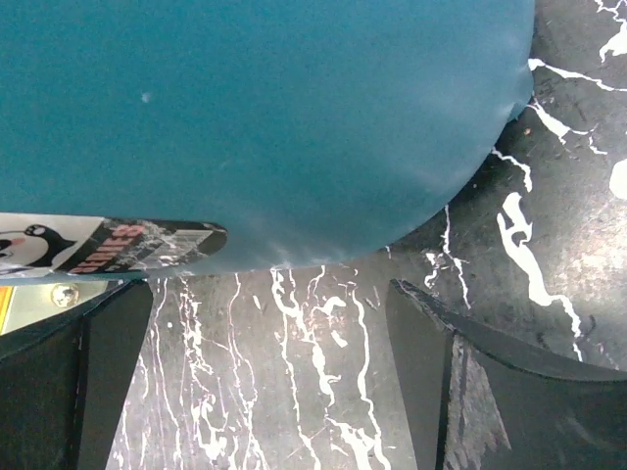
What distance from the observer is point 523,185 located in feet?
0.665

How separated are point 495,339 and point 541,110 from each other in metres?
0.149

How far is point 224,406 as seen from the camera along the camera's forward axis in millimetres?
304

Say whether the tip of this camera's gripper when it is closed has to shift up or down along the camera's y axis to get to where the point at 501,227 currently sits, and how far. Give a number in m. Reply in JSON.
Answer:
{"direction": "up", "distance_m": 0.023}

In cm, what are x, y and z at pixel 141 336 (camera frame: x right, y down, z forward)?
(-5.9, 3.5, 14.1)

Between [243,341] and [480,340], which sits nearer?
[480,340]

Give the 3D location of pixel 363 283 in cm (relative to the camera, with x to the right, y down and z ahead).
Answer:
(2.8, 2.8, 24.6)

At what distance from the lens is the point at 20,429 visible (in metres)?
0.074

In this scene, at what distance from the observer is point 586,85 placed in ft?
0.628

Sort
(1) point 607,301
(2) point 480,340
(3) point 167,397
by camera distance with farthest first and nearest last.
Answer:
(3) point 167,397
(1) point 607,301
(2) point 480,340

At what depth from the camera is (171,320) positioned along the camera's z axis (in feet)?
1.141

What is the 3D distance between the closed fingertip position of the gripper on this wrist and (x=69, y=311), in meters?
0.062

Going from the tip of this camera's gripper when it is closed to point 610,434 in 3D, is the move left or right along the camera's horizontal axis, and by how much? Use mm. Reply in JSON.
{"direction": "right", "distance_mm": 55}

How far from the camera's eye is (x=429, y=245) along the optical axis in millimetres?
226

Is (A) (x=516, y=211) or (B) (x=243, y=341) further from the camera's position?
(B) (x=243, y=341)

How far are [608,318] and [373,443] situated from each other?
0.429ft

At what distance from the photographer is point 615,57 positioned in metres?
0.186

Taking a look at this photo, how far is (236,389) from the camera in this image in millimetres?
298

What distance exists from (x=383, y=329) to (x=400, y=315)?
0.107 metres

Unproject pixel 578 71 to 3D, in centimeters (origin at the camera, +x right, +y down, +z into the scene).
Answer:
(11.6, -7.2, 19.4)

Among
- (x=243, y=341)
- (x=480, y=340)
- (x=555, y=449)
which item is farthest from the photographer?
(x=243, y=341)

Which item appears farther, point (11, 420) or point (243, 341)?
point (243, 341)

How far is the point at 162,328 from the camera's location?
35.5 centimetres

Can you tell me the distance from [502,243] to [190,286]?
0.763 feet

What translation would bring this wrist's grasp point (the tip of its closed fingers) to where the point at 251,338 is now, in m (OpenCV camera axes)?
(-0.026, 0.053, 0.146)

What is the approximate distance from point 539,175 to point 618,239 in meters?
0.041

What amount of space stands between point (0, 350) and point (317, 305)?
196mm
